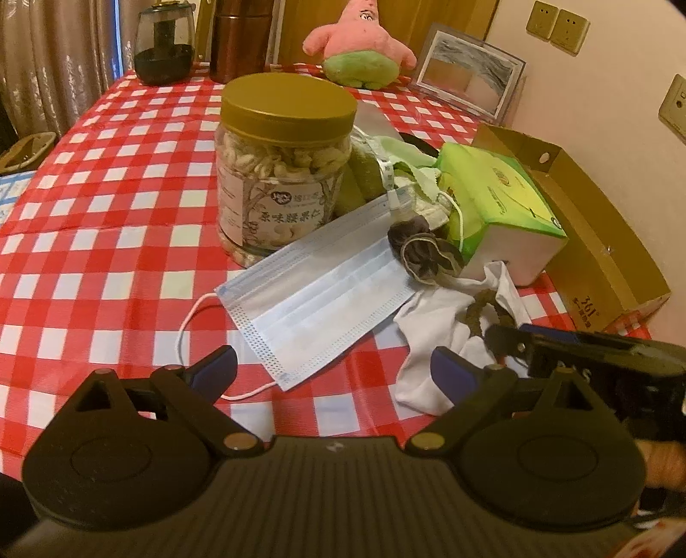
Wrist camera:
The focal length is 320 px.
Which is farther from the spot the photo was taken from, the point at (595, 235) or the checked tablecloth located at (107, 258)?
the point at (595, 235)

Which is farther from the spot the photo was taken from, the point at (108, 237) or the point at (422, 323)?
the point at (108, 237)

Which is farther from the spot the photo was taken from, the point at (500, 103) or the point at (555, 226)?
the point at (500, 103)

Which is farther from the spot the photo was taken from, the point at (136, 77) or the blue surgical mask located at (317, 296)?
the point at (136, 77)

I want to know how far the point at (365, 133) is from the camera. In inches, please.
about 10.6 inches

Compute the norm of the vector from the blue surgical mask located at (317, 296) to the checked tablecloth located at (107, 258). In inches, please.
about 7.6 inches

